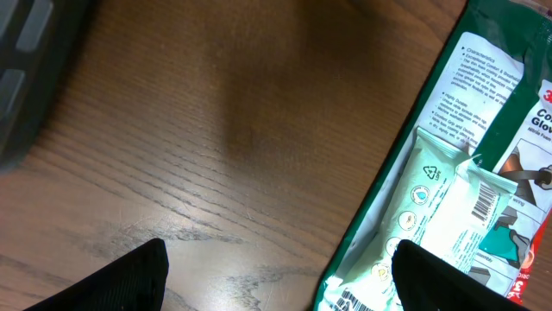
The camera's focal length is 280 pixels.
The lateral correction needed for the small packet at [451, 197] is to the right.
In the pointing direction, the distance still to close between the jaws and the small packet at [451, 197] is 8.5 cm.
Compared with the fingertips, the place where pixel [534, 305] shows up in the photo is lower.
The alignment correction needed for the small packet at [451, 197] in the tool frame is 11.7 cm right and 3.5 cm down.
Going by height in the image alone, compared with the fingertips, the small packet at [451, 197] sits higher.
